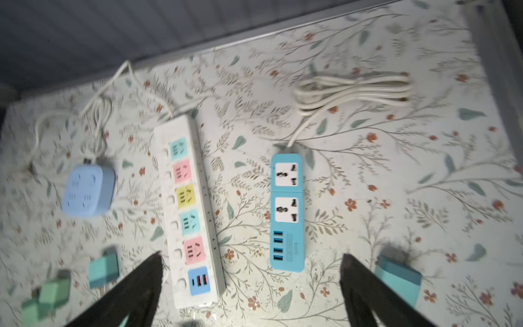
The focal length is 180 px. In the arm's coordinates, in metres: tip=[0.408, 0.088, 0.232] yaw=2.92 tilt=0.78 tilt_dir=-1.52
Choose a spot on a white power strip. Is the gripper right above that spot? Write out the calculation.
White power strip: pixel (197, 273)
Where the gripper would land: (283, 231)
Error right in the image ≈ -0.136 m
Error up in the image ≈ -0.059 m
Image right, in the arm's axes = (cos(yaw), sin(yaw)) = (cos(2.92), sin(2.92)) = (-0.976, 0.220)
Image up, in the arm's axes = (-sin(yaw), cos(yaw)) = (-0.220, -0.976)
Move = error right × image right + error up × image up = -0.136 × (-0.976, 0.220) + (-0.059) × (-0.220, -0.976) = (0.146, 0.028) m
Target = tip + move = (0.408, 0.088) + (0.146, 0.028) = (0.554, 0.116) m
Length of the move = √(0.146² + 0.028²) = 0.149 m
Lined up (within 0.02 m)? 0.149 ≥ 0.02, so no
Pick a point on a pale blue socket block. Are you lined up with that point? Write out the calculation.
Pale blue socket block: pixel (90, 186)
Where the gripper would land: (283, 231)
Error right in the image ≈ -0.385 m
Error up in the image ≈ 0.076 m
Image right, in the arm's axes = (cos(yaw), sin(yaw)) = (cos(2.92), sin(2.92)) = (-0.976, 0.220)
Image up, in the arm's axes = (-sin(yaw), cos(yaw)) = (-0.220, -0.976)
Move = error right × image right + error up × image up = -0.385 × (-0.976, 0.220) + 0.076 × (-0.220, -0.976) = (0.359, -0.159) m
Target = tip + move = (0.408, 0.088) + (0.359, -0.159) = (0.767, -0.071) m
Length of the move = √(0.359² + (-0.159)²) = 0.393 m
Lined up (within 0.02 m)? 0.393 ≥ 0.02, so no
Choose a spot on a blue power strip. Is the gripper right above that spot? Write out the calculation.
Blue power strip: pixel (287, 245)
Where the gripper would land: (283, 231)
Error right in the image ≈ 0.006 m
Error up in the image ≈ -0.018 m
Image right, in the arm's axes = (cos(yaw), sin(yaw)) = (cos(2.92), sin(2.92)) = (-0.976, 0.220)
Image up, in the arm's axes = (-sin(yaw), cos(yaw)) = (-0.220, -0.976)
Move = error right × image right + error up × image up = 0.006 × (-0.976, 0.220) + (-0.018) × (-0.220, -0.976) = (-0.002, 0.019) m
Target = tip + move = (0.408, 0.088) + (-0.002, 0.019) = (0.406, 0.107) m
Length of the move = √((-0.002)² + 0.019²) = 0.019 m
Lined up (within 0.02 m)? 0.019 < 0.02, so yes
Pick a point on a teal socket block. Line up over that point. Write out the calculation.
Teal socket block: pixel (402, 278)
Where the gripper would land: (283, 231)
Error right in the image ≈ 0.144 m
Error up in the image ≈ -0.049 m
Image right, in the arm's axes = (cos(yaw), sin(yaw)) = (cos(2.92), sin(2.92)) = (-0.976, 0.220)
Image up, in the arm's axes = (-sin(yaw), cos(yaw)) = (-0.220, -0.976)
Move = error right × image right + error up × image up = 0.144 × (-0.976, 0.220) + (-0.049) × (-0.220, -0.976) = (-0.130, 0.080) m
Target = tip + move = (0.408, 0.088) + (-0.130, 0.080) = (0.278, 0.168) m
Length of the move = √((-0.130)² + 0.080²) = 0.153 m
Lined up to begin with (within 0.02 m)? 0.153 ≥ 0.02, so no
